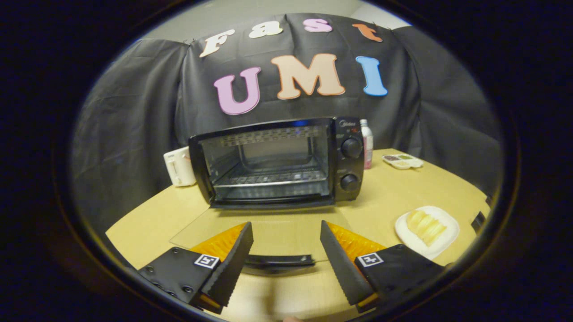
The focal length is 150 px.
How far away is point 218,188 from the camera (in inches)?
12.01

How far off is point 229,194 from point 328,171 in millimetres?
232

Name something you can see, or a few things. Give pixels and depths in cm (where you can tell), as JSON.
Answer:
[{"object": "bottle", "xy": [367, 143], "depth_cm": 46.4}, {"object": "toaster oven", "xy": [277, 163], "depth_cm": 48.4}, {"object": "food", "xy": [427, 227]}, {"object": "pale wooden bench", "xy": [394, 197], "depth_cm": 29.4}, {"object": "white appliance", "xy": [180, 166], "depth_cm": 45.4}, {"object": "small compartment tray", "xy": [402, 161], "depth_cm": 45.8}]

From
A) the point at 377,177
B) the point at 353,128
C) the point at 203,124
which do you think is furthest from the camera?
the point at 203,124

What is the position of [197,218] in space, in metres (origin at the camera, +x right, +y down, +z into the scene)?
(-0.244, 0.156, 0.308)

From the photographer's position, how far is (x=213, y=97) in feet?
2.273

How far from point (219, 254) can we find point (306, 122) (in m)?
0.241

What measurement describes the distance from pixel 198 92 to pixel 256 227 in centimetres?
95.1

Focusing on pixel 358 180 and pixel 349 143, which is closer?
pixel 349 143

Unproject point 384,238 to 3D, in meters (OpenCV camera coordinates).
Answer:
(0.169, 0.146, 0.190)

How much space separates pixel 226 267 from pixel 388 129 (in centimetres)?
91.8

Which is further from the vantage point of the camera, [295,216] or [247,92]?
[247,92]

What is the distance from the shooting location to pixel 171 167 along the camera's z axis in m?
0.452

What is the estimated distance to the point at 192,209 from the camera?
0.349m

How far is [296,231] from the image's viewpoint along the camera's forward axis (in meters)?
0.255

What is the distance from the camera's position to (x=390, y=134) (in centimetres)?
68.8

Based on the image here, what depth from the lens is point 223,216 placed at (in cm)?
31.8

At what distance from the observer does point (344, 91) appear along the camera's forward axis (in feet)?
2.050
